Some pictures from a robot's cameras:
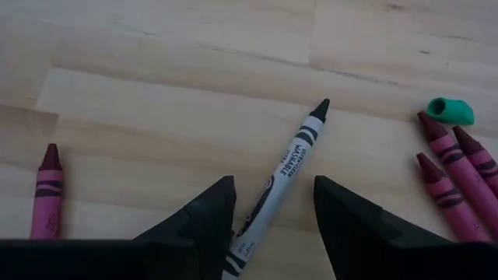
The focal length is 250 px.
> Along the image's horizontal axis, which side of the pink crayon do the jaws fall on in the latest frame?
right
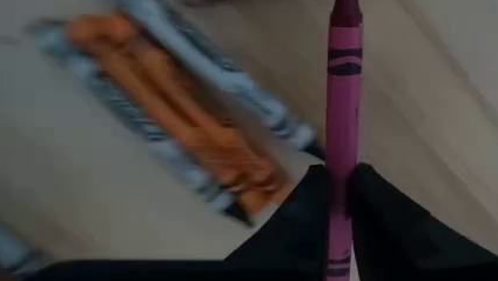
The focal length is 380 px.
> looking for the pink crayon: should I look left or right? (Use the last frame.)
right
